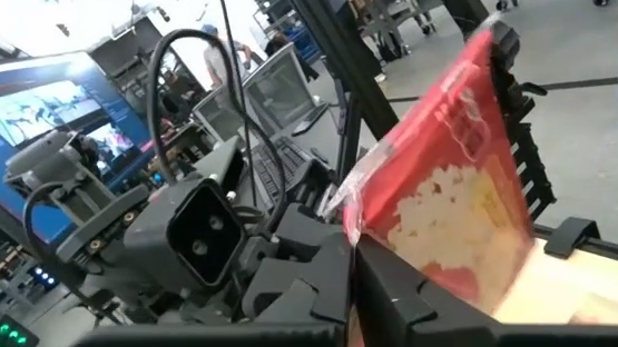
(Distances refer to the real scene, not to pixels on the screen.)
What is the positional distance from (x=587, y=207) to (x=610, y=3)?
2177 mm

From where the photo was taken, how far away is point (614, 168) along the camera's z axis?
151.0 centimetres

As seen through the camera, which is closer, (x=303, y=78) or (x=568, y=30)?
(x=303, y=78)

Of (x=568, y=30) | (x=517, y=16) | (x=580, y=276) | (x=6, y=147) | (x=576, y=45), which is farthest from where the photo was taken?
(x=517, y=16)

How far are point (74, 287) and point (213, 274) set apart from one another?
0.862m

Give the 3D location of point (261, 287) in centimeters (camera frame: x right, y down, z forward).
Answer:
(-2.2, 5.3, 16.8)

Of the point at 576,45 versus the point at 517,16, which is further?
the point at 517,16

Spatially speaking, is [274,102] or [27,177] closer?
[27,177]

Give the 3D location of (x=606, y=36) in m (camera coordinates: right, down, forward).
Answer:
(1.964, -0.909, 2.349)

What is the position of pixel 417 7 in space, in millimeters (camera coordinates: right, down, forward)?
(1334, -2054, 4456)

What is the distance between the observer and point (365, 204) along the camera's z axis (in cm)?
10.9

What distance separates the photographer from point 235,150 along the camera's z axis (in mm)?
1175

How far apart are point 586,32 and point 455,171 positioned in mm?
3242

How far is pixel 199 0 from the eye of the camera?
15.744ft

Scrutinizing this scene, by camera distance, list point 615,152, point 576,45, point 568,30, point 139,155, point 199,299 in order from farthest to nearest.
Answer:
point 568,30
point 576,45
point 615,152
point 139,155
point 199,299

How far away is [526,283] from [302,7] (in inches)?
16.17

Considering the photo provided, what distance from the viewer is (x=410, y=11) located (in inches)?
178.77

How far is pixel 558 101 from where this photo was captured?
2111 mm

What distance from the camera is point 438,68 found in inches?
139.12

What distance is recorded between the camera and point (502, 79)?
23.53 inches

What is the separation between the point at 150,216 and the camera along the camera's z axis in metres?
0.201

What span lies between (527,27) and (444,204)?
3903 mm

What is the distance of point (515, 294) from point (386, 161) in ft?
1.172
